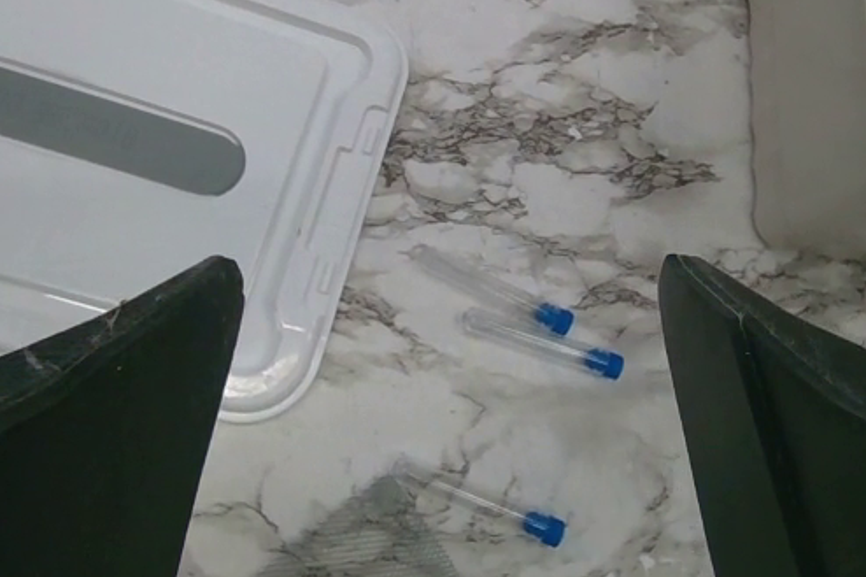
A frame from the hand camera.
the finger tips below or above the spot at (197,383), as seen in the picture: above
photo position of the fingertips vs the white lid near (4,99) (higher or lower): lower
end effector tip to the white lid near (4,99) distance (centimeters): 29.7
